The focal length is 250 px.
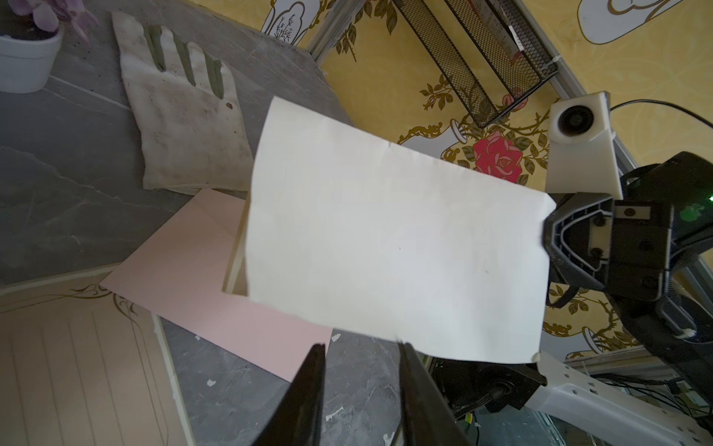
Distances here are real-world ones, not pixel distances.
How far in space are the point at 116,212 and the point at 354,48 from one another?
0.68m

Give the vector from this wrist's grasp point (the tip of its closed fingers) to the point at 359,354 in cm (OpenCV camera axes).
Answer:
(0.1, 12.5, 24.2)

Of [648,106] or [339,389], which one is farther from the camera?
[648,106]

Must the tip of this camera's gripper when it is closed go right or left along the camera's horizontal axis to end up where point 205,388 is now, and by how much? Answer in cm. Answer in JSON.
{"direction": "left", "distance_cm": 13.0}

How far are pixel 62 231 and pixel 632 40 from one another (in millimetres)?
836

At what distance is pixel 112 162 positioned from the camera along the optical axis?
0.787ft

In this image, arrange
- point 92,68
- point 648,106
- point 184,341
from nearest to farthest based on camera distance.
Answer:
point 184,341
point 92,68
point 648,106

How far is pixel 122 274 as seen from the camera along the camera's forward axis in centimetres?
20.7

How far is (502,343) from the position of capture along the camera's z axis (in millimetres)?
147

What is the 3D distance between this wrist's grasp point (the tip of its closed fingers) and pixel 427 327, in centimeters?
5.4

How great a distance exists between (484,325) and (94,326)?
0.890 feet

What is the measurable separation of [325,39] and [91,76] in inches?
22.81

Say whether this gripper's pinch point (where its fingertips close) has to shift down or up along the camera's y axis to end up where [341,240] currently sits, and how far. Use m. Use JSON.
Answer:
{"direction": "up", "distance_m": 0.039}

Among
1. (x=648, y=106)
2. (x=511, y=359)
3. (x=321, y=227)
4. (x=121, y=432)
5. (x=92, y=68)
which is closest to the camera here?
(x=321, y=227)

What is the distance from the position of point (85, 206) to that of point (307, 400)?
0.27 metres

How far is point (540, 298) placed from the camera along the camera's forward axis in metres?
0.15

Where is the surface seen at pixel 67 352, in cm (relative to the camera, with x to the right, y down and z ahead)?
(-19.9, 8.7, 17.0)

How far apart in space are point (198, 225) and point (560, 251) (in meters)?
0.32

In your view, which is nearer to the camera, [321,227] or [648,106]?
[321,227]

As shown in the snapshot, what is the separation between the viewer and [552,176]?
0.20m

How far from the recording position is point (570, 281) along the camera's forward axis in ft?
0.54

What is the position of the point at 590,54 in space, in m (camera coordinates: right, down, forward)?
(0.450, -0.294, 0.482)

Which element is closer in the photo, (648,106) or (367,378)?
(367,378)

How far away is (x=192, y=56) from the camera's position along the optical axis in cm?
36.1

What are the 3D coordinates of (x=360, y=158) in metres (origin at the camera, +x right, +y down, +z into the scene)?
(0.001, -0.027, 0.124)

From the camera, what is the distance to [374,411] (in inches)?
12.34

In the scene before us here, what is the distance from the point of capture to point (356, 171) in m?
0.12
